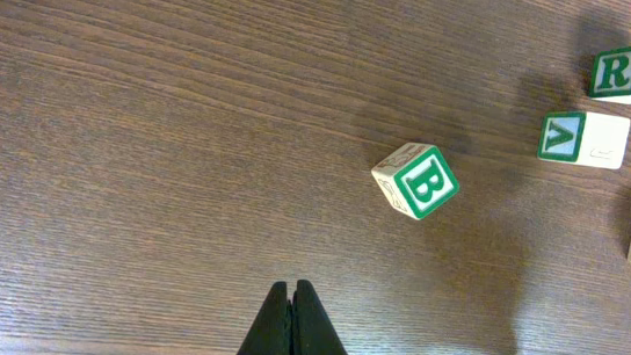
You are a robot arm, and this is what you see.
**how far between the spot at [578, 259] and the spot at [522, 77]
[A] 252 mm
[B] 133 mm
[C] 477 mm**
B

**how far between the spot at [473, 82] and the spot at [24, 324]
[A] 293 mm
[B] 667 mm
[C] 442 mm
[D] 194 mm**
A

**how far between the spot at [530, 210] and the spot at [548, 316]
[A] 53 mm
[B] 78 mm
[C] 36 mm**
B

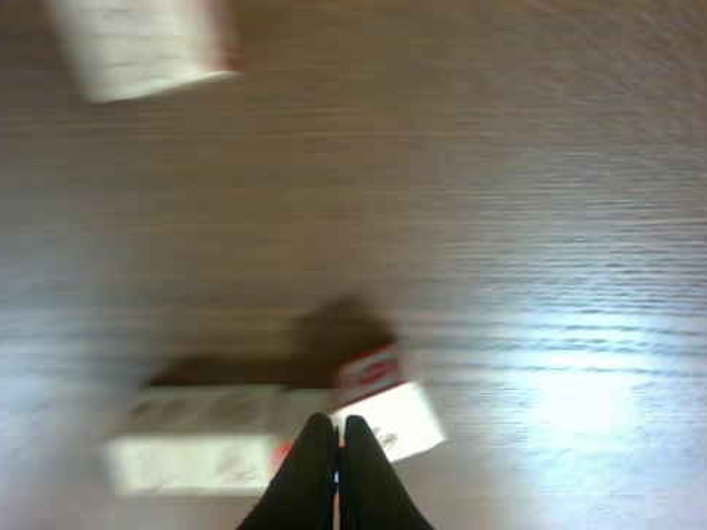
**how far between the spot at [513, 504] and the spot at [205, 90]
[A] 225 mm
[B] 67 mm
[C] 123 mm**
A

**how far between the spot at [614, 153] and the spot at [282, 94]
[A] 170 mm
[B] 379 mm
[C] 114 mm
[D] 254 mm**
C

**how far between the spot at [271, 152] and the spot at [168, 449]
[A] 201 mm
[B] 114 mm**
B

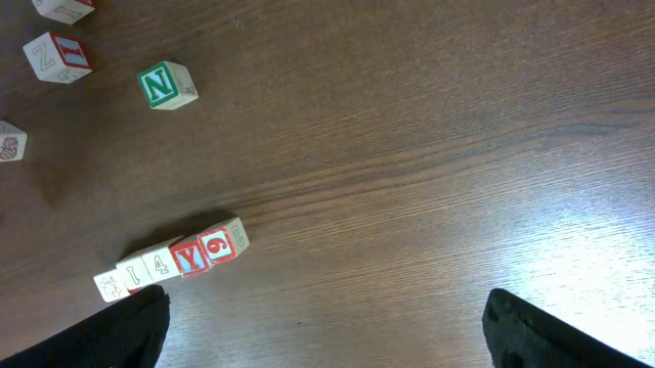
**how far between the spot at [286, 343] and the spot at [534, 293]
[A] 426 mm
[B] 233 mm**
B

**how far between the spot at [610, 302] and the spot at [467, 116]
[A] 195 mm
[B] 31 mm
[C] 106 mm
[D] 58 mm**
A

**how far between the spot at [494, 353] and the spot at [161, 203]
[A] 627 mm
[B] 313 mm**
B

